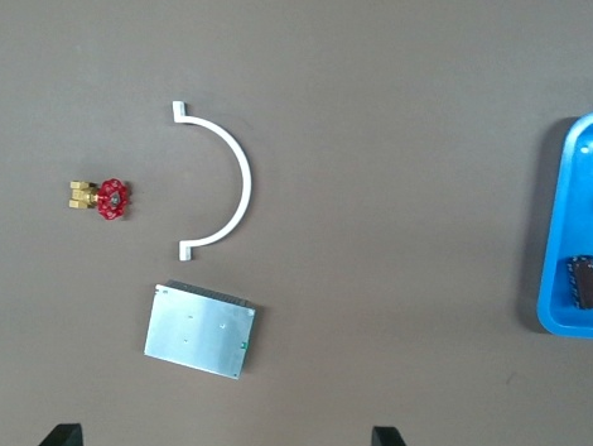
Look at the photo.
**Question:** If objects in the photo were listed from top to bottom, which of the red-handled brass valve or the dark electrolytic capacitor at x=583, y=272 would come earlier?
**Answer:** the red-handled brass valve

**Question:** Would the white curved bracket have to shift left in the image to move horizontally toward the dark electrolytic capacitor?
**Answer:** no

**Question:** Does a band rising from the image's bottom edge touch the dark electrolytic capacitor before it touches the white curved bracket?
**Answer:** yes

**Question:** Does nudging the dark electrolytic capacitor toward the right edge of the picture mean closing in on the red-handled brass valve sideways?
**Answer:** no

**Question:** Would the white curved bracket be cut away before the middle if you cropped the photo bit by bit from its right side?
**Answer:** no

**Question:** Rotate this image 180 degrees: would the white curved bracket then appear lower than the red-handled brass valve?
**Answer:** yes

